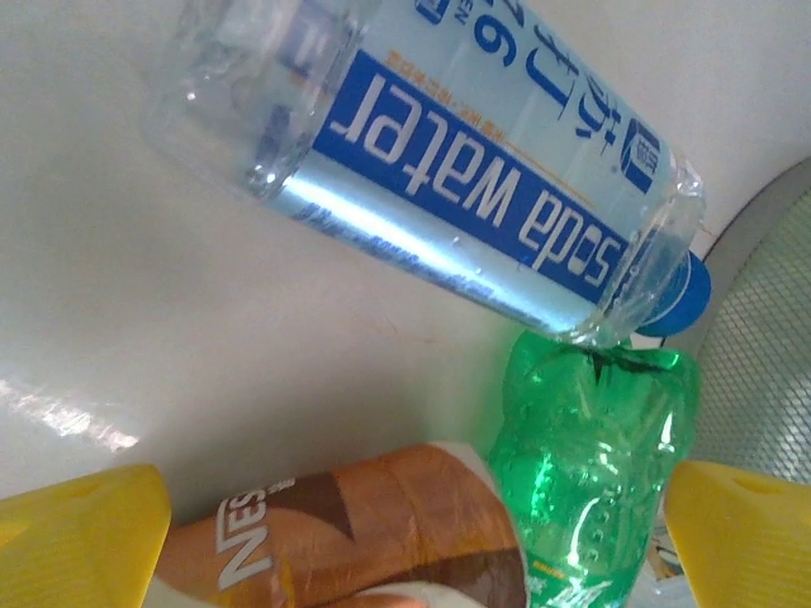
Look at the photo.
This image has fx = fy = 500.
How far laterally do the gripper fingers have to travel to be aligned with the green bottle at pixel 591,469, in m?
right 0.053
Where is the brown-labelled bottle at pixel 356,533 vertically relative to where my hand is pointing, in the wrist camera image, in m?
down 0.034
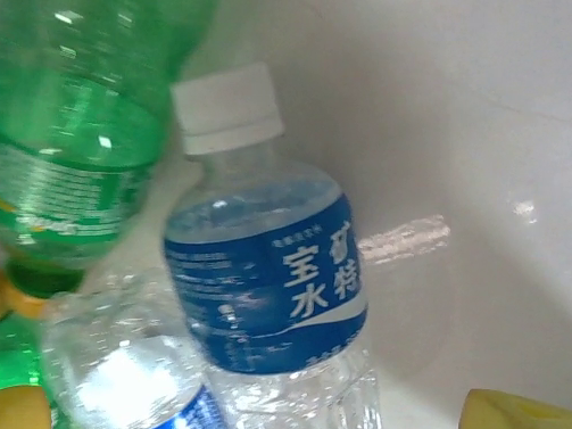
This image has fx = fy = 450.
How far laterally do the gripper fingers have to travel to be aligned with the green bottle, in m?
left 0.051
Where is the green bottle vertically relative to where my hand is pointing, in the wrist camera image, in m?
up 0.048
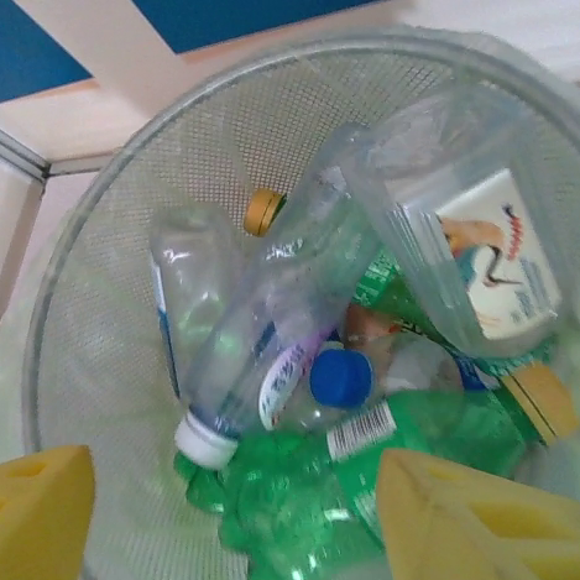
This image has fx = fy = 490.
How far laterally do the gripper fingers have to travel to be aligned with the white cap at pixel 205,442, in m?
left 0.015
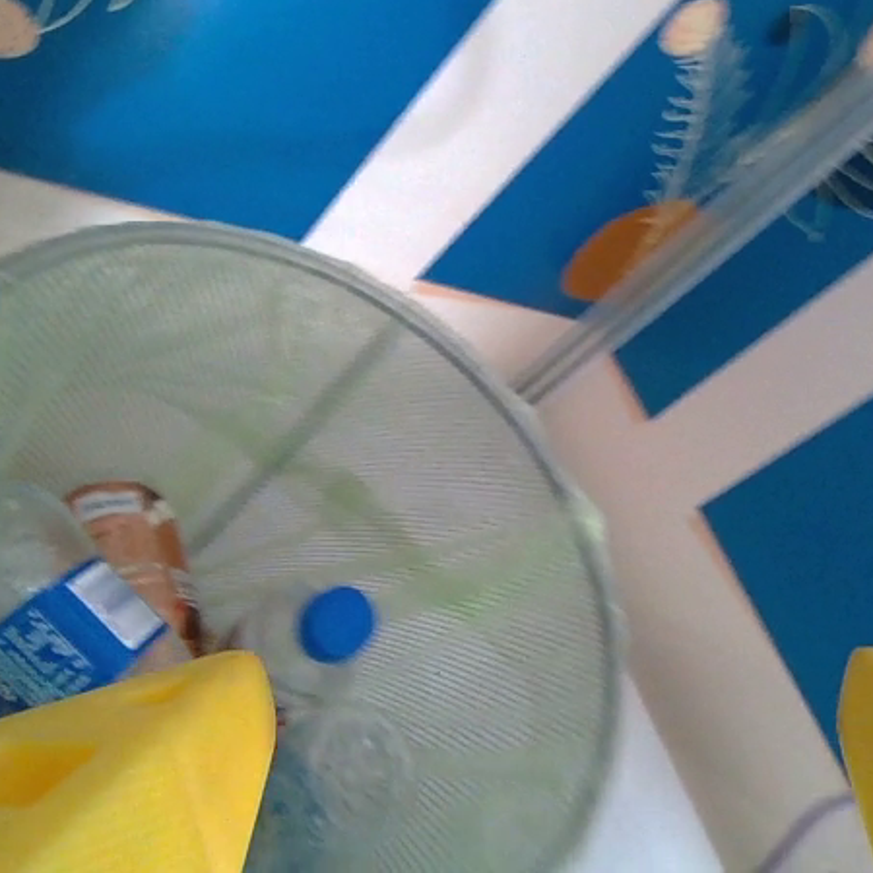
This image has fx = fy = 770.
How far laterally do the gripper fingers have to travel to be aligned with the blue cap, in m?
left 0.089
